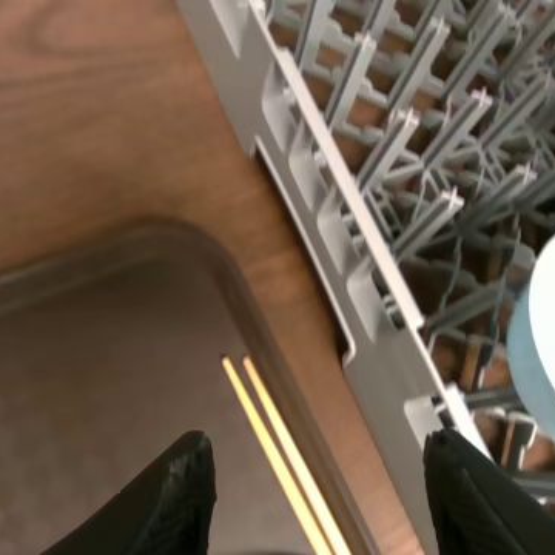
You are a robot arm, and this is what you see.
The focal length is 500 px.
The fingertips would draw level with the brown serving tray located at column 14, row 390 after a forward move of 14.3 centimetres.
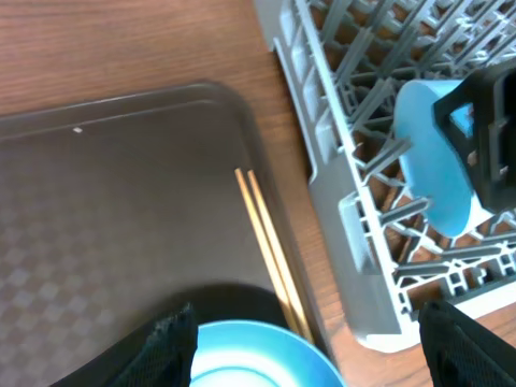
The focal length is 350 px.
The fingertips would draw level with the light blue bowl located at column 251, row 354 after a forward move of 12.8 centimetres.
